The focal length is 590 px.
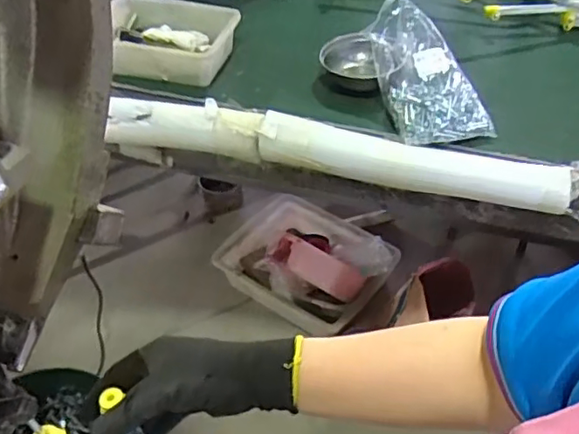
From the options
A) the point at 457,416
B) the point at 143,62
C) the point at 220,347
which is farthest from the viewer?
the point at 143,62

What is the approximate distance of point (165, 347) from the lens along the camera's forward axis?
0.470 m

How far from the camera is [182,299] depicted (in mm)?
1881

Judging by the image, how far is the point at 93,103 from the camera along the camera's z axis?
0.312 m

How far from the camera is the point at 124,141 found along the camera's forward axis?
3.379ft

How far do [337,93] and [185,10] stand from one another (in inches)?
13.52

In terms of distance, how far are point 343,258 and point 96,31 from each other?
4.954 ft

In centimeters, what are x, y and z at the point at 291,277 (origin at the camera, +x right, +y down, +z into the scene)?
(1.0, 17.9, 174.2)

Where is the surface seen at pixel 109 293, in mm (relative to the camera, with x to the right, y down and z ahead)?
(-513, 226, 1801)

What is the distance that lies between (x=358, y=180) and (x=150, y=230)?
143.4 centimetres

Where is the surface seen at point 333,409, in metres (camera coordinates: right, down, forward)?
(0.034, 0.146, 0.439)

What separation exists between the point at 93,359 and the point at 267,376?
1.398 m

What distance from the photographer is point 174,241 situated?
2.020 m

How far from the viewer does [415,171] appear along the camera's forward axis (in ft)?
2.944

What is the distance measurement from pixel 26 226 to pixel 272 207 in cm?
181.3

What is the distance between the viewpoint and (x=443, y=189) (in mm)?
903

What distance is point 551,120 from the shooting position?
1.023 meters

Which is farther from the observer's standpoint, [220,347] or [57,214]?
[220,347]

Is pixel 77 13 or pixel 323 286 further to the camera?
pixel 323 286

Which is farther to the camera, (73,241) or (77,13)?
(73,241)

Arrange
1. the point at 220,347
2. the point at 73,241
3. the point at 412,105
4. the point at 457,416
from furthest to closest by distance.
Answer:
the point at 412,105 → the point at 220,347 → the point at 457,416 → the point at 73,241

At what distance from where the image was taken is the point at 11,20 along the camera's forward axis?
0.298 metres

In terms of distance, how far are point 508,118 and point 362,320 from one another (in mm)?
904
